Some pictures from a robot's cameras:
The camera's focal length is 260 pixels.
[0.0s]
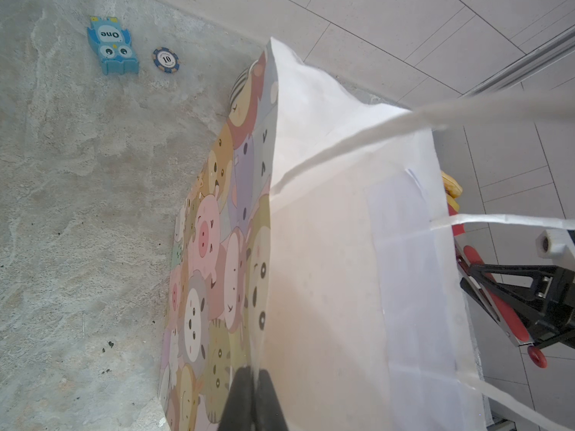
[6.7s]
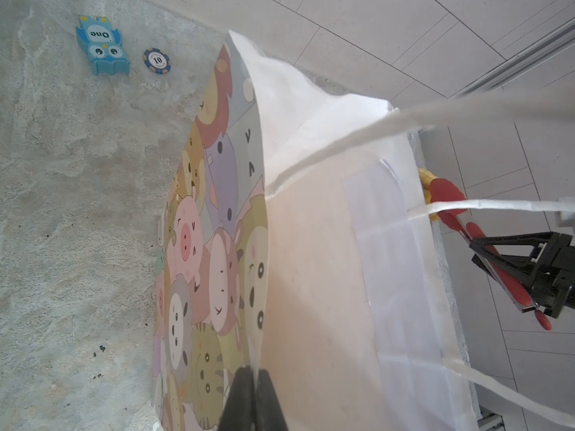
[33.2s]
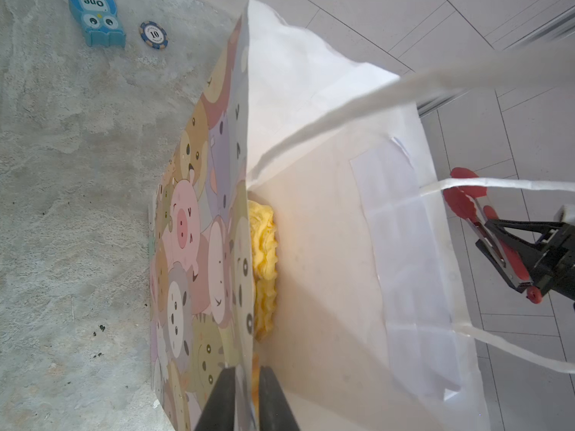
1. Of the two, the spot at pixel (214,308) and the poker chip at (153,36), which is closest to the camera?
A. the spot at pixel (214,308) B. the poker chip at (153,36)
A
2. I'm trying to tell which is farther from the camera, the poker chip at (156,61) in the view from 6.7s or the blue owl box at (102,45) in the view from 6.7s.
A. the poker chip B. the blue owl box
A
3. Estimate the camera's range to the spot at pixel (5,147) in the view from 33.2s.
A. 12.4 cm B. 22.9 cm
B
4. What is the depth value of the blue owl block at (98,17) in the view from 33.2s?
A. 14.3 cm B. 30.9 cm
B
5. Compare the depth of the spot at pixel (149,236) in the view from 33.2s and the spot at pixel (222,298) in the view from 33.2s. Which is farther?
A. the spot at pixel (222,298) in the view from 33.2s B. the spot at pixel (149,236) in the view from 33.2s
B
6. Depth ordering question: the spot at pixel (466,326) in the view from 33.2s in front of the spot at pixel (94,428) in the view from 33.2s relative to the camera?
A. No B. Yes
B
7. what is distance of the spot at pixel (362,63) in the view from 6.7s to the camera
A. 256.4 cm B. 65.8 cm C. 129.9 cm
B
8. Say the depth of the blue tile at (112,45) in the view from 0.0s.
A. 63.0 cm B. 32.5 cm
B
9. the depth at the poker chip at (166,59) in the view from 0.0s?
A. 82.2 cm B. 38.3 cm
B
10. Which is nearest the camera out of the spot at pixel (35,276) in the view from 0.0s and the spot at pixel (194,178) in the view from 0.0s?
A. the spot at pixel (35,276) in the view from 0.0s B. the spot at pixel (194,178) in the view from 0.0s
A
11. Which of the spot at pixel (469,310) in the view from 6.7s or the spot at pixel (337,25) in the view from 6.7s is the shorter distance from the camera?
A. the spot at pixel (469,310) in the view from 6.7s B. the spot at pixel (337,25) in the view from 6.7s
B
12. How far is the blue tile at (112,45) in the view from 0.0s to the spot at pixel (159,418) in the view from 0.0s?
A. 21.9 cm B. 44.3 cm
B
